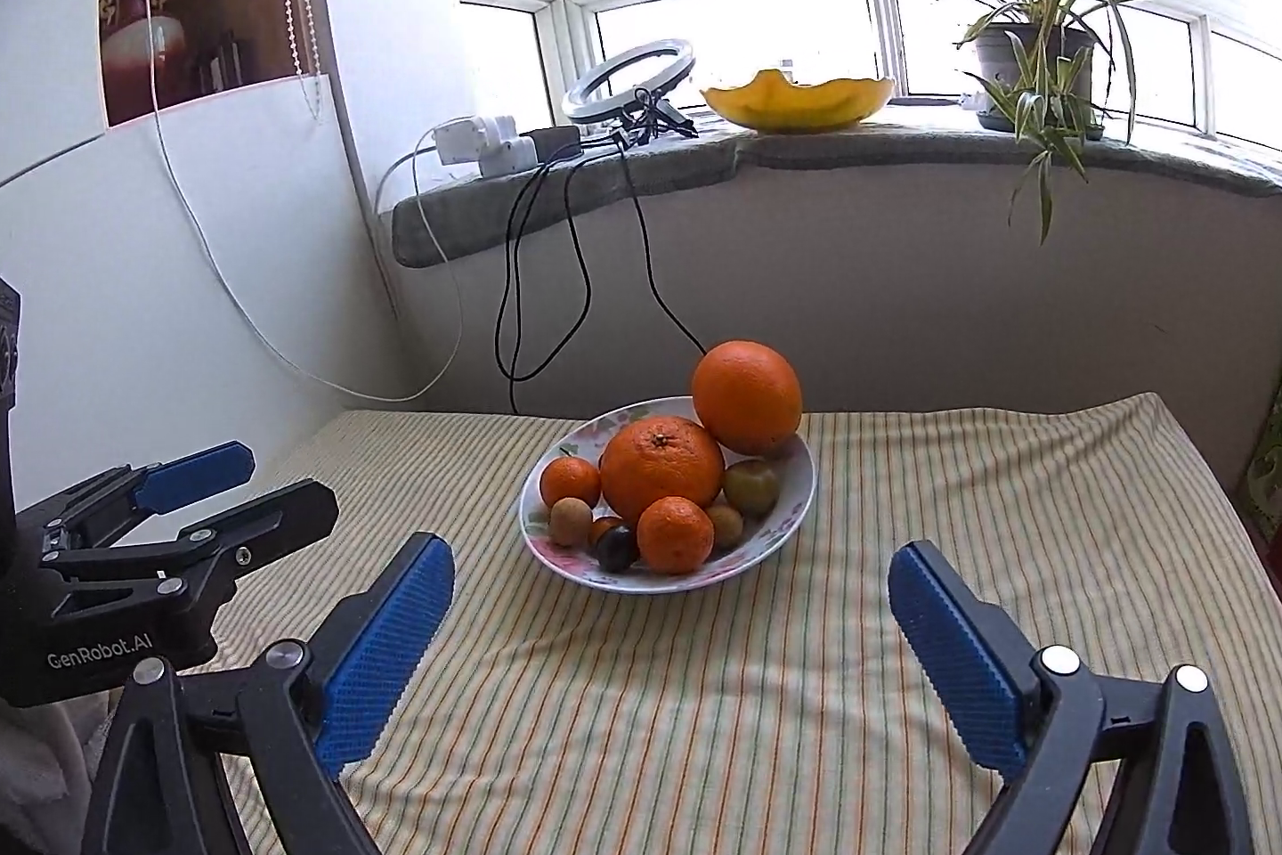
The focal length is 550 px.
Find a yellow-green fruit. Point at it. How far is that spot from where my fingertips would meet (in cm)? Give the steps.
Where the fingertips would meet: pixel (672, 539), depth ~ 12.9 cm
Yellow-green fruit: pixel (750, 486), depth ~ 29.9 cm
Ahead = object depth - fingertip depth = 29.9 - 12.9 = 17.0 cm
Right of the fingertips ~ 4.5 cm
Down from the fingertips ~ 1.8 cm
Straight-line distance = sqrt(ahead**2 + right**2 + down**2) = sqrt(17.0**2 + 4.5**2 + 1.8**2) = 17.7 cm
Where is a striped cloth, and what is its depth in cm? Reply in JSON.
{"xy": [730, 780], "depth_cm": 18.5}
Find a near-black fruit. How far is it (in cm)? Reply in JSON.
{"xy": [616, 550], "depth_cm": 27.5}
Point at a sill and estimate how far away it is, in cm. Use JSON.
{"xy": [467, 213], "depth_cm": 55.4}
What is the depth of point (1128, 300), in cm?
40.9
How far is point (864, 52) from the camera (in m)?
0.998
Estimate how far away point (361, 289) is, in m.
0.598
